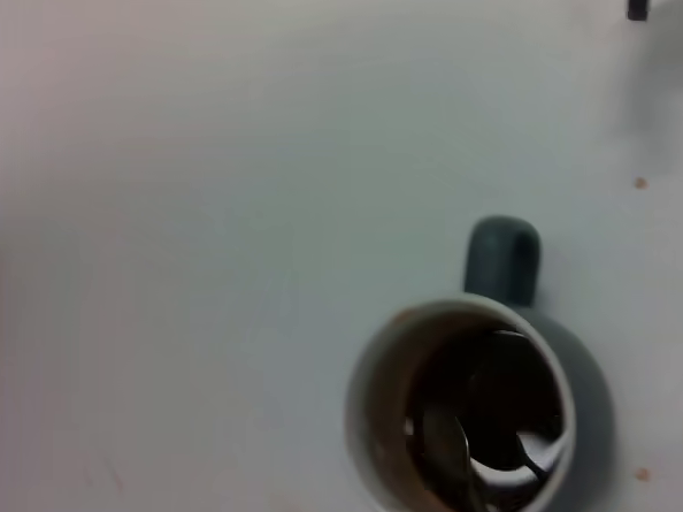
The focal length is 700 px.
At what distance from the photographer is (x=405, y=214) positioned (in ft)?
1.145

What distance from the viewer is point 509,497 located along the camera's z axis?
285mm

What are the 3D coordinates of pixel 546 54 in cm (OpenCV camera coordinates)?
(9.8, -9.6, 33.7)

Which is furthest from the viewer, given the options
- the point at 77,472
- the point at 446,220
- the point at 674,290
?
the point at 77,472

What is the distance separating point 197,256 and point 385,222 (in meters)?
0.116

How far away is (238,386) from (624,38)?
253mm

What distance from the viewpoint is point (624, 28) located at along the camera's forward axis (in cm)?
32.4

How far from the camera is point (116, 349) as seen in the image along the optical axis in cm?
40.9

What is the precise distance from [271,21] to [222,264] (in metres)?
0.147

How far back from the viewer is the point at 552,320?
304 millimetres

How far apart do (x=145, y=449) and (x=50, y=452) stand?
69mm

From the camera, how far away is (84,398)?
41.1 cm

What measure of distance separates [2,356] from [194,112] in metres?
0.196

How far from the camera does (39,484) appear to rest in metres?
0.410

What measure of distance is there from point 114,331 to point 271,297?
10.7 centimetres

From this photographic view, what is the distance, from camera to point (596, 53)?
0.327 metres

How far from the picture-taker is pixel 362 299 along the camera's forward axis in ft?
1.146

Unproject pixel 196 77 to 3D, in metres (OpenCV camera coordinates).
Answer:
(-0.089, -0.109, 0.431)

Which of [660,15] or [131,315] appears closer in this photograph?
[660,15]

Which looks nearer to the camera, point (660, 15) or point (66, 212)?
point (660, 15)

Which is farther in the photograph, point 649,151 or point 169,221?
point 169,221

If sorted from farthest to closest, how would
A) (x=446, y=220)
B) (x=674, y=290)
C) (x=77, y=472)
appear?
1. (x=77, y=472)
2. (x=446, y=220)
3. (x=674, y=290)

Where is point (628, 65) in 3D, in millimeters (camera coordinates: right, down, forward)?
(130, -86, 319)
